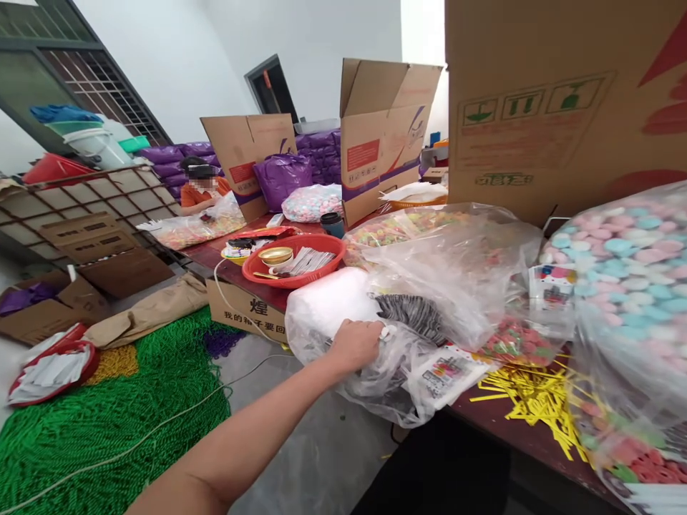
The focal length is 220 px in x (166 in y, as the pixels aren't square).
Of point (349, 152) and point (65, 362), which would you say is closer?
point (349, 152)

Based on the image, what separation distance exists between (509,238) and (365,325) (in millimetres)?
493

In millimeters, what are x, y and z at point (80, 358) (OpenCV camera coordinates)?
(-1223, 623, 954)

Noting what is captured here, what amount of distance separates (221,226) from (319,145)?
6.094ft

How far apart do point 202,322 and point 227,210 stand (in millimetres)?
838

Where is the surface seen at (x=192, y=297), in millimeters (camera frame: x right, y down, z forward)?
(-905, 318, 1270)

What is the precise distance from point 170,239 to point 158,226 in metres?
0.21

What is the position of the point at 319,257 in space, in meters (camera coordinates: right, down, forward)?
(-0.071, 0.002, 0.644)

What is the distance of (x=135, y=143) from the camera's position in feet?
5.83

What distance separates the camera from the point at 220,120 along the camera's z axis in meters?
0.87

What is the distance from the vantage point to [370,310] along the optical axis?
462mm

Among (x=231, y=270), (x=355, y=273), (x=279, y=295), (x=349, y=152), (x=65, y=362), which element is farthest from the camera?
(x=65, y=362)

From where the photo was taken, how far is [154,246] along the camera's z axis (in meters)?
2.16

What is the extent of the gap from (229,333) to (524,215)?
1.42m

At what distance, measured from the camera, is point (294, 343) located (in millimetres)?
410

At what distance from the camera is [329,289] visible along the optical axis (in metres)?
0.51

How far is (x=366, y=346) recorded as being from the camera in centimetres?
34.9

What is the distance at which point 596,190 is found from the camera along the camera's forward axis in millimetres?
504

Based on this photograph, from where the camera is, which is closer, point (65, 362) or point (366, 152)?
point (366, 152)

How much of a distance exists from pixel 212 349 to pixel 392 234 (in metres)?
1.22

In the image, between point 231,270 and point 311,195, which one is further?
point 311,195

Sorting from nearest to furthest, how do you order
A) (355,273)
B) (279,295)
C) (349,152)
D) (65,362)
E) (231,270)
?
1. (355,273)
2. (279,295)
3. (349,152)
4. (231,270)
5. (65,362)

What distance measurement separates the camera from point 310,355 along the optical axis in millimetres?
398
